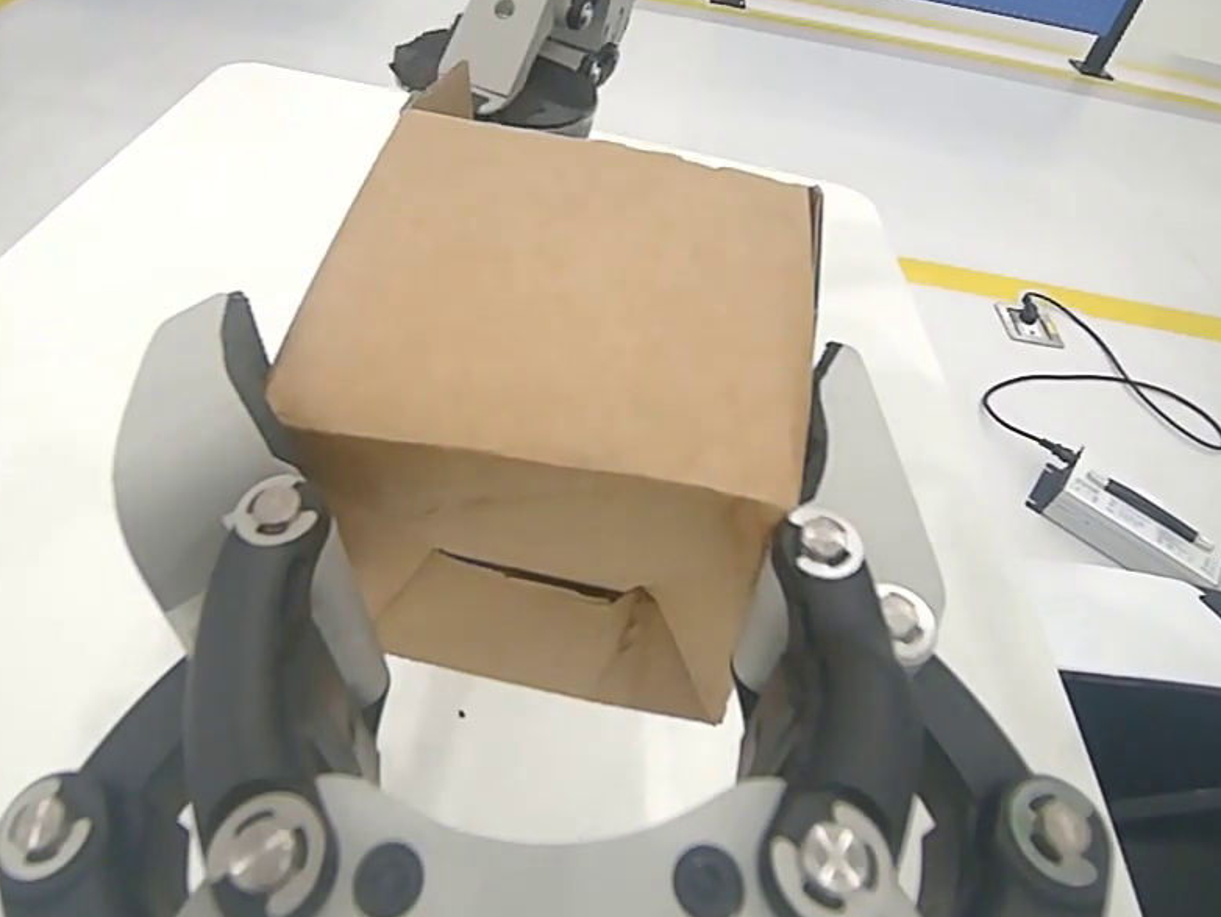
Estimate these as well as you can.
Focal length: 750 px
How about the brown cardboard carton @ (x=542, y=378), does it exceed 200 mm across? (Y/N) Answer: N
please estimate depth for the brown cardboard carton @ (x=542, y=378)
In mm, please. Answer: 109 mm
